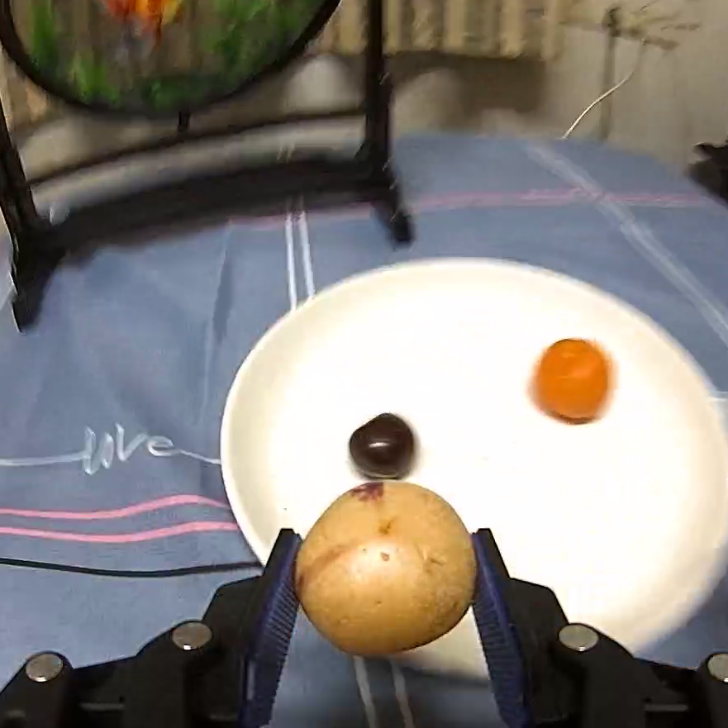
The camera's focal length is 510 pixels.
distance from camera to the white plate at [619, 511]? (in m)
0.226
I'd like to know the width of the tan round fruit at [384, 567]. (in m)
0.038
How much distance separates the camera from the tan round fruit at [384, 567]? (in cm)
9.8
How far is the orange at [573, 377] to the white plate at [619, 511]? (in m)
0.072
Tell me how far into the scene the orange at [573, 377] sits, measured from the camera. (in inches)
9.8
